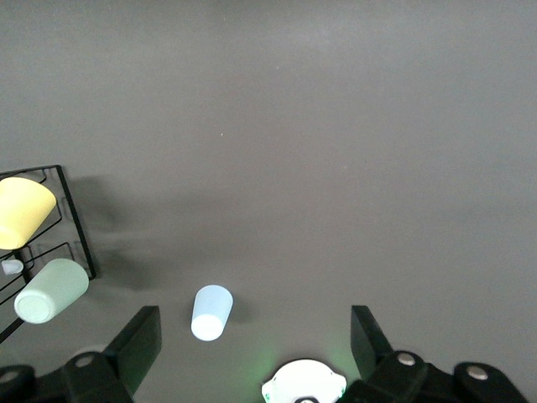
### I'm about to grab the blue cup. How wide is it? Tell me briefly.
Approximately 67 millimetres.

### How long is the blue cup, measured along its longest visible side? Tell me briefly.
104 millimetres.

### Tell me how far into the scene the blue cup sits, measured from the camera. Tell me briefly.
The camera is 581 millimetres from the blue cup.

